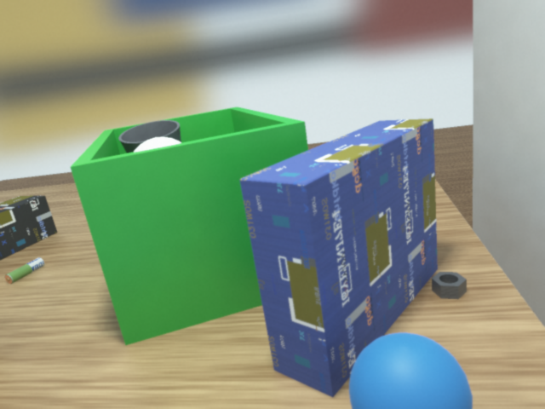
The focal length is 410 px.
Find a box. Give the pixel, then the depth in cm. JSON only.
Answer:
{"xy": [342, 244], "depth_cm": 27.5}

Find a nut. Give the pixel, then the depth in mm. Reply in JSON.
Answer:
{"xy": [449, 285], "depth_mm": 371}

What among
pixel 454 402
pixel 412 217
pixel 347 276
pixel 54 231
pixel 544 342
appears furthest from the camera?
pixel 54 231

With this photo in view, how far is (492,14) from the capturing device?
759 millimetres

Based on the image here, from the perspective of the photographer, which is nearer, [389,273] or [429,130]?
[389,273]

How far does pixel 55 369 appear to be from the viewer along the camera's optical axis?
0.363m

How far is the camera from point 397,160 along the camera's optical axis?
0.327 meters

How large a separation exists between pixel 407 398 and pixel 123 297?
0.257m

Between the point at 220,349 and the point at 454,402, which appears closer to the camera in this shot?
the point at 454,402

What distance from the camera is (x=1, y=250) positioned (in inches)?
25.49

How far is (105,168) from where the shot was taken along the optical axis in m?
0.336

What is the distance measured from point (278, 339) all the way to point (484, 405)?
13.9 centimetres

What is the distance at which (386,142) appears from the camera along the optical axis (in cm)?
31.0

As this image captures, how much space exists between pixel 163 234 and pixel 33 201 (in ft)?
1.490

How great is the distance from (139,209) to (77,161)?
0.213 feet

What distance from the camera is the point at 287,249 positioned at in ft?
0.869

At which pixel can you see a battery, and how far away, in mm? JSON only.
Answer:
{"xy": [24, 270], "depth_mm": 565}

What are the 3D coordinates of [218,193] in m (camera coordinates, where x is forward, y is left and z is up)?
(0.368, 0.048, 0.009)

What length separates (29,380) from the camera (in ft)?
1.162

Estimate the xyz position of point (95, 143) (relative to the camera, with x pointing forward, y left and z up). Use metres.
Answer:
(0.457, 0.195, 0.067)
